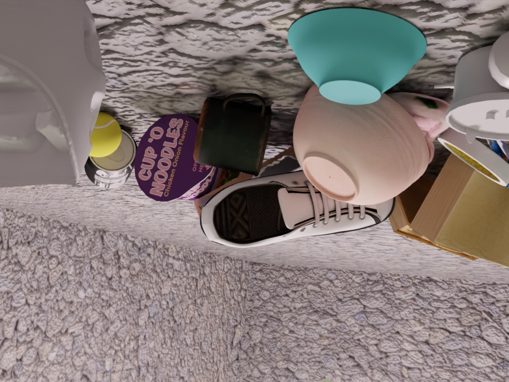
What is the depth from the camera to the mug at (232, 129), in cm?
66.4
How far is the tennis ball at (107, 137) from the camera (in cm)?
79.4
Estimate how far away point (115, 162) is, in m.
0.866
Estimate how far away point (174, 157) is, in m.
0.736
